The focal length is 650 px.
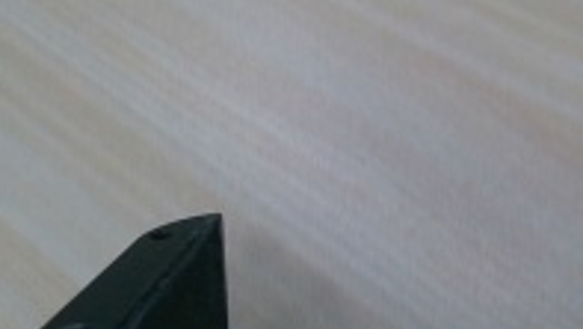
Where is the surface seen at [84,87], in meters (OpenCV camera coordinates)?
(-0.042, -0.016, 0.142)

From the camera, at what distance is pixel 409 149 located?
0.124 metres

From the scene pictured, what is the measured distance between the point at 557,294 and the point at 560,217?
15 mm

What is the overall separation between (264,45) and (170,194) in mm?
39

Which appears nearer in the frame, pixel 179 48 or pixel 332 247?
pixel 332 247

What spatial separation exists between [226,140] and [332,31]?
3.5cm

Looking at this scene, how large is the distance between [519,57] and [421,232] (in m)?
0.046

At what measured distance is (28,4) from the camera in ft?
0.513

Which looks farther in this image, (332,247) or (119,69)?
(119,69)

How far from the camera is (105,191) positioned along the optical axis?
0.128 metres

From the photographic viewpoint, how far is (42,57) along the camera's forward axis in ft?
0.484

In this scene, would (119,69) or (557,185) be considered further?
(119,69)

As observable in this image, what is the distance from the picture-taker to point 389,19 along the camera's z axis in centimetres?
14.2

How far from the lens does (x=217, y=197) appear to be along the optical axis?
12.4 centimetres

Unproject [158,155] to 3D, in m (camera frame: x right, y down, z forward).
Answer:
(-0.025, -0.002, 0.130)

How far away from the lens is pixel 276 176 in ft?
0.409

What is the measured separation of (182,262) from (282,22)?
3.10 inches

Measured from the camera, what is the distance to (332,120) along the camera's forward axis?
0.426 feet

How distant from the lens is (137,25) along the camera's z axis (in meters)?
0.149

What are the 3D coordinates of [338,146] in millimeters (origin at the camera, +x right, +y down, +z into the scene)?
(10, -3, 126)
